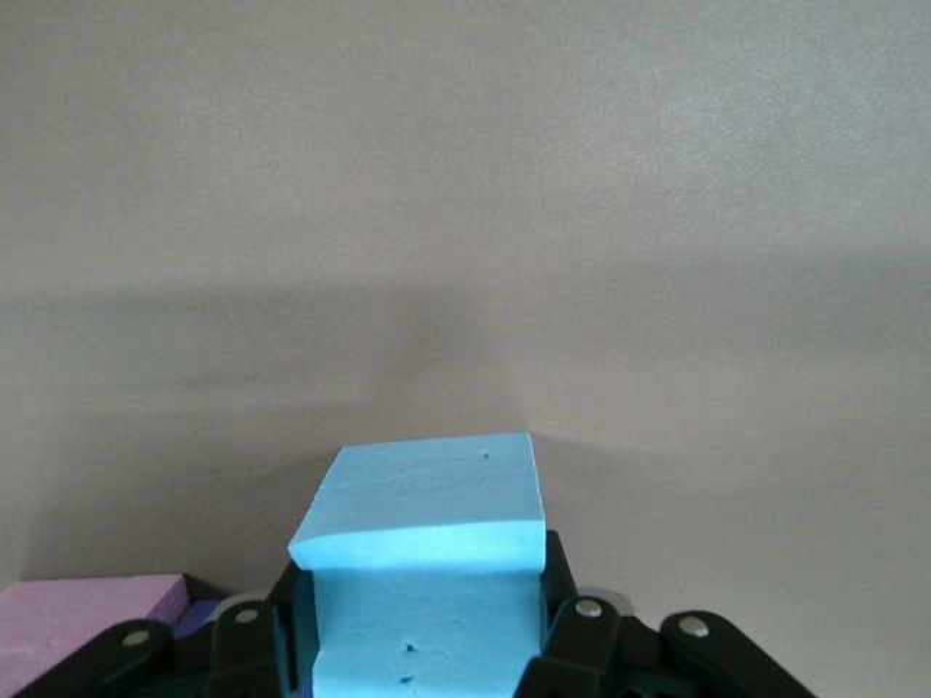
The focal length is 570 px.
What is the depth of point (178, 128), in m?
0.164
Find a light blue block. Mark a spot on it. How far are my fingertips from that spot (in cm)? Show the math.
Where the fingertips would meet: pixel (432, 556), depth: about 16.4 cm
Light blue block: pixel (422, 534), depth: about 12.7 cm
Forward = object depth - fingertip depth = 12.7 - 16.4 = -3.7 cm
Right of the fingertips: about 0.0 cm
Down from the fingertips: about -1.8 cm
Total distance = sqrt(forward^2 + right^2 + down^2) = sqrt((-3.7)^2 + 0.0^2 + (-1.8)^2) = 4.1 cm
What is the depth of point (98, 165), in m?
0.168
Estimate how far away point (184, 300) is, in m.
0.176
